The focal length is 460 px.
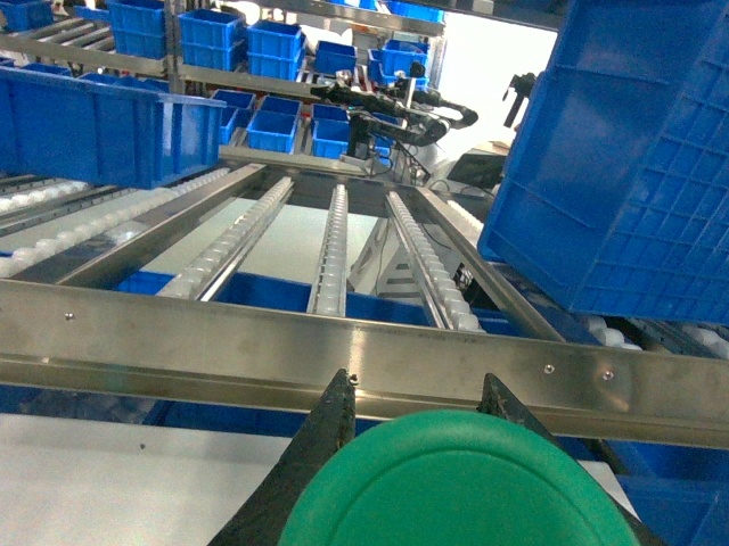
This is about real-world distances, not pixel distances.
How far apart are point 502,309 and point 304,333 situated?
0.25 meters

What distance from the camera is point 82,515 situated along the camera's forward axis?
369mm

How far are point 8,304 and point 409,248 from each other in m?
0.53

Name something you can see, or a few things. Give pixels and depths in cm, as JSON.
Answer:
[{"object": "big blue crate", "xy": [627, 159], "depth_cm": 40.4}, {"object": "green button", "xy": [456, 482], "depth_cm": 6.5}]

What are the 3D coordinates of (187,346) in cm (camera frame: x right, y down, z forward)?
(-15.0, 5.3, 36.7)

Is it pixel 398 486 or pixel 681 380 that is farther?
pixel 681 380

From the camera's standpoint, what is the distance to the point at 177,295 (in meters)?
0.43

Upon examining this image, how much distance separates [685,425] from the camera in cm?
43.3

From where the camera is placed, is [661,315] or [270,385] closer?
[270,385]

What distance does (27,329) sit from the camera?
0.35m

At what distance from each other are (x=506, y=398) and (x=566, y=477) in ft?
0.19

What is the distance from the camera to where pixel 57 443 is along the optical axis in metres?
0.42

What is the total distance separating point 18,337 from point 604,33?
58.4 cm

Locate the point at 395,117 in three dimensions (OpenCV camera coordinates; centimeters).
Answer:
(6.7, -49.4, 137.0)

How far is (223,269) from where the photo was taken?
0.55 meters

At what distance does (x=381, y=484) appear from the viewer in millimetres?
63

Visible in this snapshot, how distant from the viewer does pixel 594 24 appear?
0.45 meters
